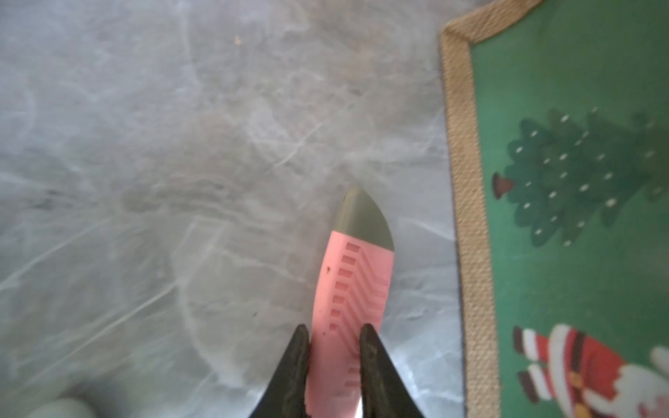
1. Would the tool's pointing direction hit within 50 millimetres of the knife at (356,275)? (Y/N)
Y
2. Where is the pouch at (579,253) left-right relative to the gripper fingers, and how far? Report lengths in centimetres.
Best guess: 10.1 centimetres right.
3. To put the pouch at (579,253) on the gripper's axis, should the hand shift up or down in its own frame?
The gripper should go up.
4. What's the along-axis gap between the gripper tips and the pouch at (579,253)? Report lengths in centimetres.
1.5 centimetres.
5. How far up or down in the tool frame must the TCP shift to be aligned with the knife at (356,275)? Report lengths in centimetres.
It's 2.2 centimetres up.
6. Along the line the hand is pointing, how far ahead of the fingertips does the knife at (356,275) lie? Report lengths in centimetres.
1.0 centimetres ahead.
